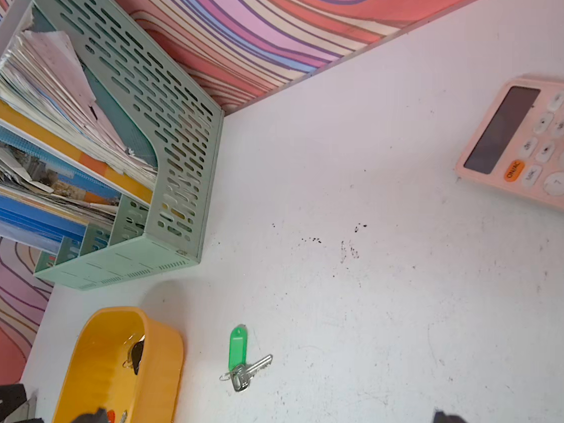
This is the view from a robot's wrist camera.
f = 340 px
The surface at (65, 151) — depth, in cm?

37.2 cm from the camera.

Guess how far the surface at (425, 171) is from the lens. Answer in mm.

It's roughly 321 mm from the lens.

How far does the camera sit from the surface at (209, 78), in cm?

It's roughly 56.1 cm from the lens.

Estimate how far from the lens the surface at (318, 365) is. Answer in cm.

29.9 cm from the camera.

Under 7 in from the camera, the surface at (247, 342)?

No

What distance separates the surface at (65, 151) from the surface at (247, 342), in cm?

I'd say 28.0 cm.

